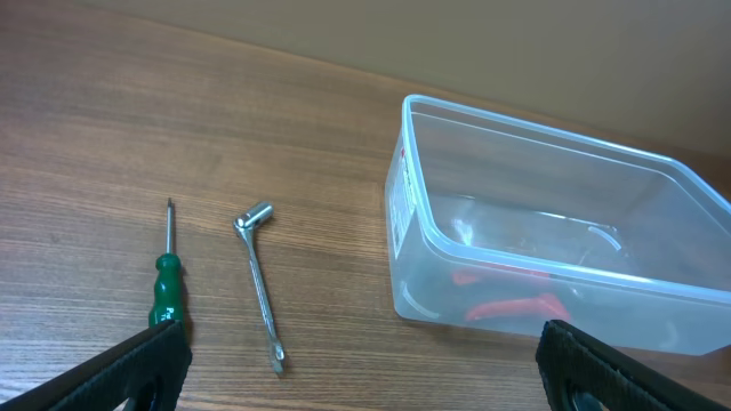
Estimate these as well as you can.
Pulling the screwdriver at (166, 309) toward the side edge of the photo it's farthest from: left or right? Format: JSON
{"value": "right"}
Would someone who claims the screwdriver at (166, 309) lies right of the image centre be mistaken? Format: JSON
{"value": "yes"}
